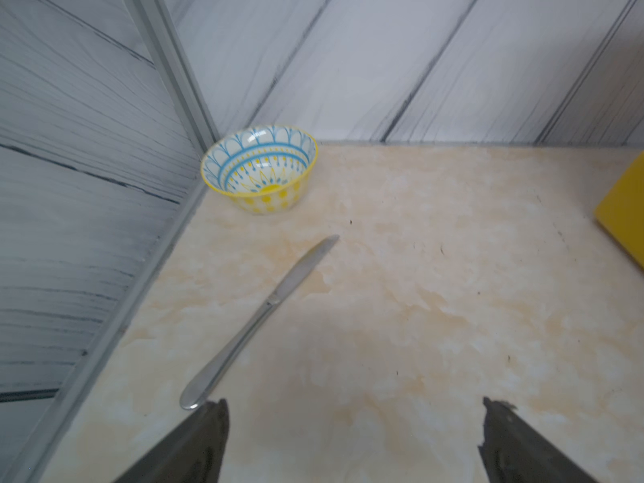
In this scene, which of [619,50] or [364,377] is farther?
[619,50]

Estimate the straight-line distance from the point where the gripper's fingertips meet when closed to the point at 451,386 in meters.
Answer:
0.134

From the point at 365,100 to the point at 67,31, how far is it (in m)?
0.314

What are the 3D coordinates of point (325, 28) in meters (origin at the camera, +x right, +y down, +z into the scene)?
(0.006, -0.233, 0.325)

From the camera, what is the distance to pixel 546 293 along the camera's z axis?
222mm

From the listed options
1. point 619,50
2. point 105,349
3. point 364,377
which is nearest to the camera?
point 364,377

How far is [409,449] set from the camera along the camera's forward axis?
16.5 centimetres

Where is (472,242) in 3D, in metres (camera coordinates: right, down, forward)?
(0.153, 0.002, 0.263)

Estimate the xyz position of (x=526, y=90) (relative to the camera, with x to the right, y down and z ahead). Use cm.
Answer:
(27.4, -18.8, 34.8)

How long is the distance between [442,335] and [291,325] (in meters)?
0.123

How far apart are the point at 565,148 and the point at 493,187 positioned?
0.145 metres

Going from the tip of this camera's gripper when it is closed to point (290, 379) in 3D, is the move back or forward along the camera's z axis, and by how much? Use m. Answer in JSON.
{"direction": "forward", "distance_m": 0.107}

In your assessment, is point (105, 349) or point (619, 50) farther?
point (619, 50)

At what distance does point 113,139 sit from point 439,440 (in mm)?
413

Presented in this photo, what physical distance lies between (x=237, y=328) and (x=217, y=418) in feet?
0.486

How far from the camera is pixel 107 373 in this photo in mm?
217

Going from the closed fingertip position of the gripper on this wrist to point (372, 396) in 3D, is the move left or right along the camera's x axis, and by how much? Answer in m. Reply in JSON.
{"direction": "right", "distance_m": 0.030}

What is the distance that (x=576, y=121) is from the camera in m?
0.358

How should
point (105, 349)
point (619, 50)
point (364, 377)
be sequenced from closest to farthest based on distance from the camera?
1. point (364, 377)
2. point (105, 349)
3. point (619, 50)

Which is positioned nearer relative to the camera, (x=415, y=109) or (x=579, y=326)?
(x=579, y=326)

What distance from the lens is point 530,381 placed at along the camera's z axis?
0.595ft

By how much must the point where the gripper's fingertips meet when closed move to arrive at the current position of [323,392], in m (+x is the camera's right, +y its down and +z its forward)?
(-0.005, 0.048, 0.098)

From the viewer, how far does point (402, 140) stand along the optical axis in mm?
402

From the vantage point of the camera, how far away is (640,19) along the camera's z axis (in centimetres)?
28.7

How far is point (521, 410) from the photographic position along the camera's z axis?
0.563 ft

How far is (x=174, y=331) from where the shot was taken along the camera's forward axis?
0.766 ft

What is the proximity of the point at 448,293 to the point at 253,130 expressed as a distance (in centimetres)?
27.5
